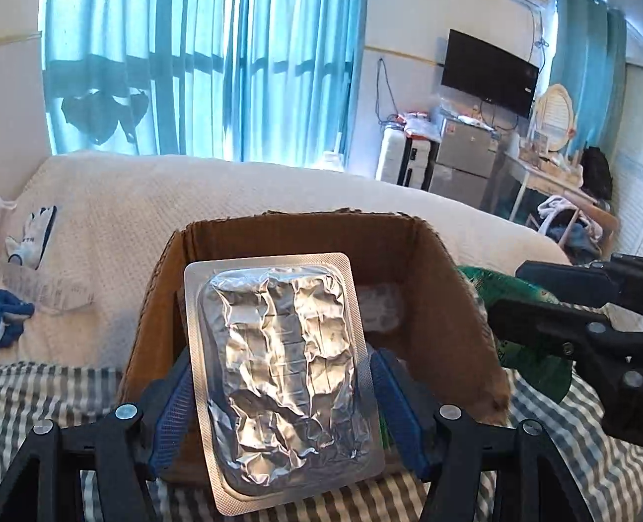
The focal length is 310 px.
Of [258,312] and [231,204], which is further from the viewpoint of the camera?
[231,204]

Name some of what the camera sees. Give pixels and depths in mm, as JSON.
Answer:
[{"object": "foil blister pack", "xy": [282, 370], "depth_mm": 96}]

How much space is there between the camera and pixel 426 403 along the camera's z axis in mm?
79

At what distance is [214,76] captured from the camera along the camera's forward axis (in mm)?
1636

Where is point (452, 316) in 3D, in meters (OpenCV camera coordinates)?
(0.120, 0.049, 0.258)

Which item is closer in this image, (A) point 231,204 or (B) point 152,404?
(B) point 152,404

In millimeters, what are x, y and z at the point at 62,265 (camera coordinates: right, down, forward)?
(-406, 2, 354)

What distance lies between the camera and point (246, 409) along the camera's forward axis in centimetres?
8.9

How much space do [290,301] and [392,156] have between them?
1.77 metres

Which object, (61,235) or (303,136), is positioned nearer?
(61,235)

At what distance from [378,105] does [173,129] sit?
1.30m

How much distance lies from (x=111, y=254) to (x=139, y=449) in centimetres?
44.2

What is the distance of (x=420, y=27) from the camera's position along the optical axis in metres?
1.49

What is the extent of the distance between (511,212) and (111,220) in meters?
2.11

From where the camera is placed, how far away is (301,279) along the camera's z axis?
11.2 cm

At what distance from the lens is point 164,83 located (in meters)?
1.10

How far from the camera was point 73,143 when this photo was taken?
0.73 meters

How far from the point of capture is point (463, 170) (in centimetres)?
167.1
